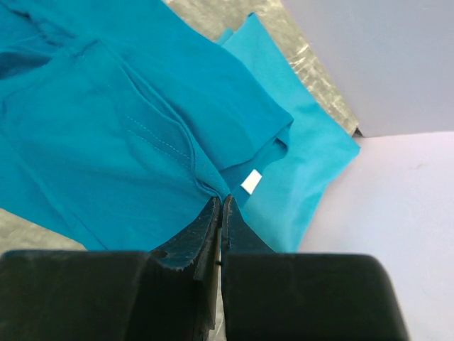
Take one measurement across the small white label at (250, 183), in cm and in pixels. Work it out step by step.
Actual size ≈ 2.5 cm
Opposite edges: (245, 190), (259, 172)
Size in pixels = √((259 − 245)² + (190 − 172)²) = 23 px
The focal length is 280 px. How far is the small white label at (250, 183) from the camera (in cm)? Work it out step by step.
Depth = focal length × actual size ÷ size in pixels = 280 × 2.5 ÷ 23 = 30.4 cm
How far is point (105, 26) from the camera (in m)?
0.25
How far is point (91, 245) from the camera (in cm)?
22.5
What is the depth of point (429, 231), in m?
0.32
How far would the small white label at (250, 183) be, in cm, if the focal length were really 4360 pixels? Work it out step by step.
Depth = focal length × actual size ÷ size in pixels = 4360 × 2.5 ÷ 23 = 473.9 cm
